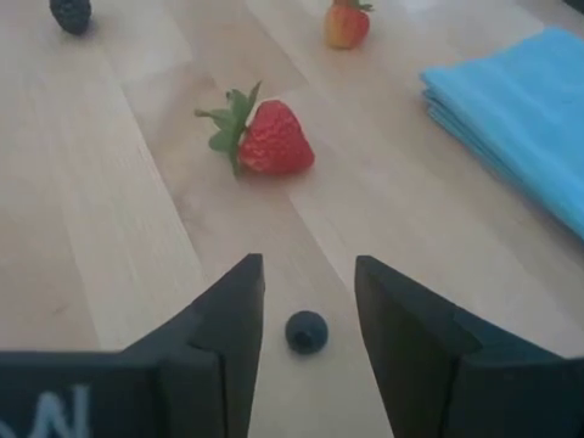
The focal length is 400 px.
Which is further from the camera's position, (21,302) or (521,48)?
(521,48)

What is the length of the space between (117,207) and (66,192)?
26 mm

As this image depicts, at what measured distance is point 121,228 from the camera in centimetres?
16.4

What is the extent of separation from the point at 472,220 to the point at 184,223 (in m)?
0.126

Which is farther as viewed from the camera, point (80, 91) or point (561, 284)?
point (80, 91)

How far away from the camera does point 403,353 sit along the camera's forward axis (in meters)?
0.077

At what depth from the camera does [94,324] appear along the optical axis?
0.472ft

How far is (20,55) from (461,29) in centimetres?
26.2

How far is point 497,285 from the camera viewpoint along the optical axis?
163 millimetres

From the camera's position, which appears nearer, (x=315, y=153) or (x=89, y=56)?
(x=315, y=153)

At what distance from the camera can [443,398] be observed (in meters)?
0.063

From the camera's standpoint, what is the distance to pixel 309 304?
15.4 centimetres

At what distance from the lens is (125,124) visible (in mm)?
193

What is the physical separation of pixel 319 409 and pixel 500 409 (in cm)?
9.6

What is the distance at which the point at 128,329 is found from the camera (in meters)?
0.144

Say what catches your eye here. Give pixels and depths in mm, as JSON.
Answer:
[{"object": "red strawberry", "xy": [264, 138], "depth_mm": 161}, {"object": "small dark berry", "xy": [305, 331], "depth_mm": 140}]

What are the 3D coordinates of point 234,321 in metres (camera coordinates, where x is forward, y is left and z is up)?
(0.077, 0.011, -0.020)

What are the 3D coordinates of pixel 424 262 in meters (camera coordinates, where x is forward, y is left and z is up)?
(0.166, -0.054, -0.018)
